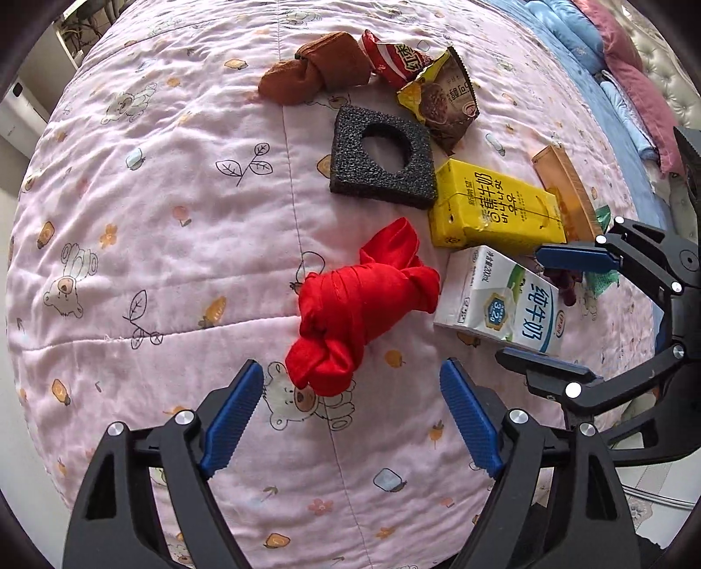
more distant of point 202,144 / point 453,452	point 453,452
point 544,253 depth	14 cm
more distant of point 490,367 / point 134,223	point 490,367
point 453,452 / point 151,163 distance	31 cm
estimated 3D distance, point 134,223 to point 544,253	27 cm
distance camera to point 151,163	13 cm
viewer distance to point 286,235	15 cm
